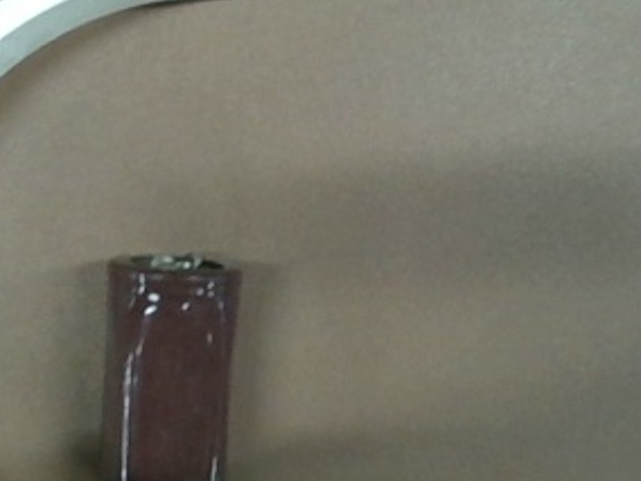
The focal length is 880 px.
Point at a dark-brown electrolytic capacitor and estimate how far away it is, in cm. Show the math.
Location: (170, 400)
Opposite edges: (105, 401), (229, 405)
Size in pixels = √((229 - 105)² + (405 - 401)²) = 124 px
True size ≈ 2.7 cm
Depth = focal length × true size / size in pixels = 880 × 2.7 / 124 = 19.2 cm
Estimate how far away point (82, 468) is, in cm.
21.2
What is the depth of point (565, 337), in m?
0.217
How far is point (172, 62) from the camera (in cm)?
20.5
